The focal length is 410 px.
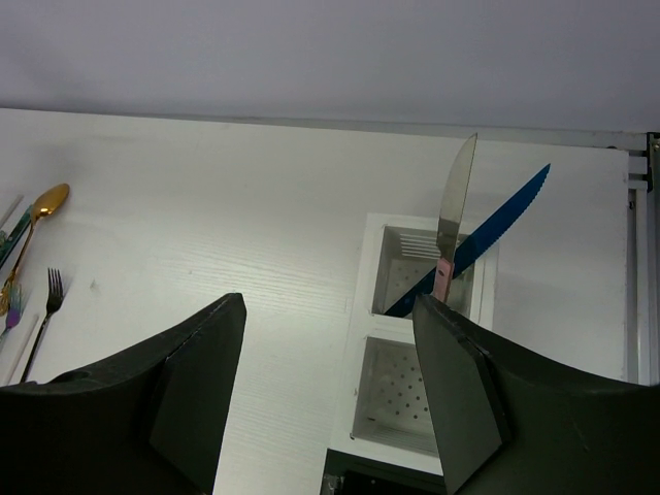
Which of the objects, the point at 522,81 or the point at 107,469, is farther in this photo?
the point at 522,81

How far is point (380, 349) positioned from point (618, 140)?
36.3 centimetres

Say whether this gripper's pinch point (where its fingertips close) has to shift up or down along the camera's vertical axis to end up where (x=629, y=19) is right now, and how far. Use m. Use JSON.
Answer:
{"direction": "up", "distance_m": 0.207}

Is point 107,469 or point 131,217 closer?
point 107,469

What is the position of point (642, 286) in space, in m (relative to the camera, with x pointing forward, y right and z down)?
(0.417, 0.329, 0.042)

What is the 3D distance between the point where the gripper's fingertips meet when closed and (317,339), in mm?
317

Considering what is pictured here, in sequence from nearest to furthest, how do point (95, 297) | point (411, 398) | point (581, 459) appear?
1. point (581, 459)
2. point (411, 398)
3. point (95, 297)

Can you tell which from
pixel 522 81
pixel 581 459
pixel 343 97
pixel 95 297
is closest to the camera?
pixel 581 459

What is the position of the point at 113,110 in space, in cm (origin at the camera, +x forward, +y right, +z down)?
(62.9, -33.2, -21.1)

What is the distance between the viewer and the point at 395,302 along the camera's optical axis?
39.5cm

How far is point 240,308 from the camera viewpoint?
0.496 feet

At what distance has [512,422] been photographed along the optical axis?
0.068 metres

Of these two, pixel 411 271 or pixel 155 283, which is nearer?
pixel 411 271

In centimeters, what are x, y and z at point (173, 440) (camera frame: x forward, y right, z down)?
(8.6, -3.2, 4.1)

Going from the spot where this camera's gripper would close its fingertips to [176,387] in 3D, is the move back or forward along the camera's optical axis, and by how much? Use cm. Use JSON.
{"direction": "back", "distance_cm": 6.2}

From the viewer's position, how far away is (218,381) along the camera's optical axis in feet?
0.384

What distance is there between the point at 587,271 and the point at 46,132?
30.57 inches

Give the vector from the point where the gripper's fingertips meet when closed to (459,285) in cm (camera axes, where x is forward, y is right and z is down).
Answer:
(19.2, 11.2, 1.2)

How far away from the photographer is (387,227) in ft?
1.115

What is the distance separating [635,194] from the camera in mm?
446

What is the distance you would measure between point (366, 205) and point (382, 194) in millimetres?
23

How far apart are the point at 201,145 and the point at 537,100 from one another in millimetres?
425

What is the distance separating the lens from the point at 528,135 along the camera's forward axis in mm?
483

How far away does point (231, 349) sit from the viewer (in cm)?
13.4

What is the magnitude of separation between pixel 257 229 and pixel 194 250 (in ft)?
0.286

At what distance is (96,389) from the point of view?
0.203ft

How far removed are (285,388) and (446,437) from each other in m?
0.364
